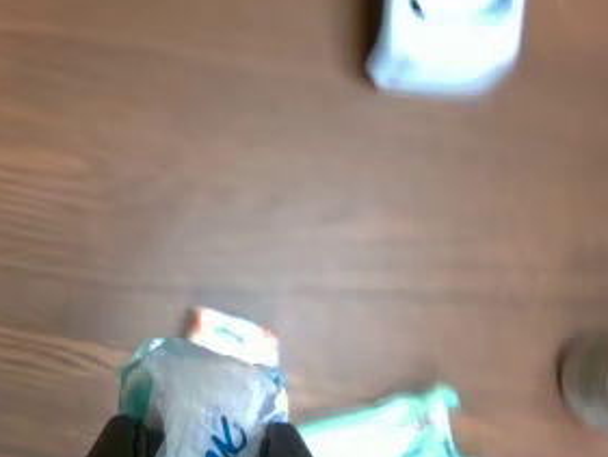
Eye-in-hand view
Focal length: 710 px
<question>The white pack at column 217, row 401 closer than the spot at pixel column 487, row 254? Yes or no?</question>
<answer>yes</answer>
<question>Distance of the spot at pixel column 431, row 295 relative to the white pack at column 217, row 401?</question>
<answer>Approximately 42.7cm.</answer>
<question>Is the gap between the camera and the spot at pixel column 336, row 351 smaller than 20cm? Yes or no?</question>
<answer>no</answer>
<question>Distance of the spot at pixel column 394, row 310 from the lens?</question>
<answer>I'd say 50.5cm.</answer>
